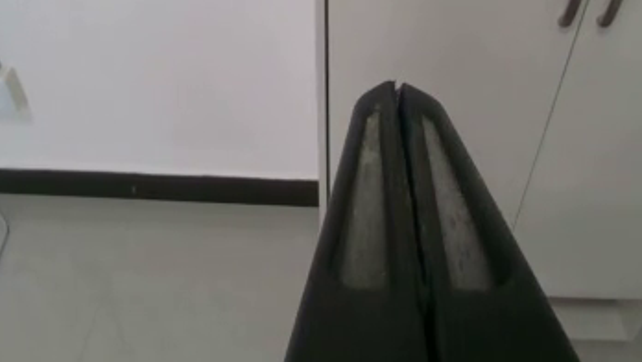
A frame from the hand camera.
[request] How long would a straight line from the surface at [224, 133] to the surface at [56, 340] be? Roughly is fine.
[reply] The Euclidean distance from the surface at [224, 133] to the surface at [56, 340] measures 38 centimeters.
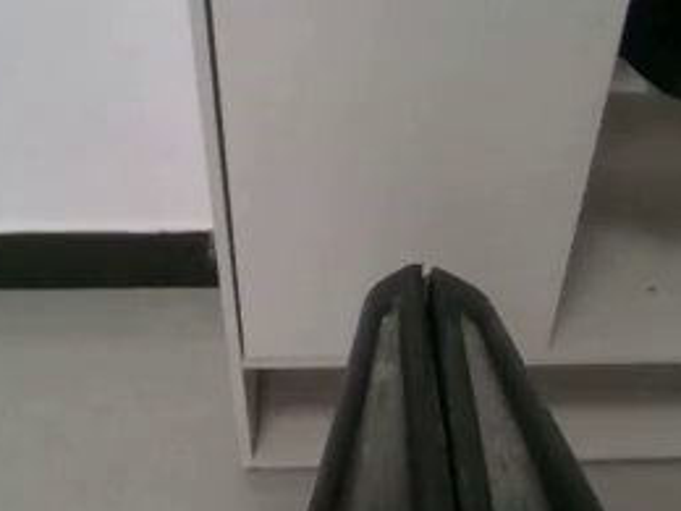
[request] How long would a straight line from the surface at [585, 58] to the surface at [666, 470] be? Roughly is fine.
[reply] The Euclidean distance from the surface at [585, 58] to the surface at [666, 470] measures 38 centimeters.
